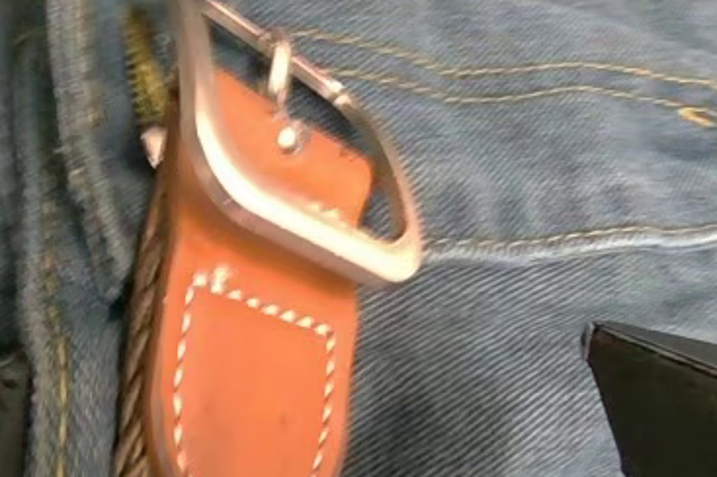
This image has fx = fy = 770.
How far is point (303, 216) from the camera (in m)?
0.091
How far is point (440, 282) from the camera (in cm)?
12.4
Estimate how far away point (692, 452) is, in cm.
8.1
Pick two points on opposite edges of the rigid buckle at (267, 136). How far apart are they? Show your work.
Physical size ≈ 4.0 cm
Opposite edges: (179, 65), (421, 259)
Apparent size = √((421 − 179)² + (259 − 65)²) = 310 px
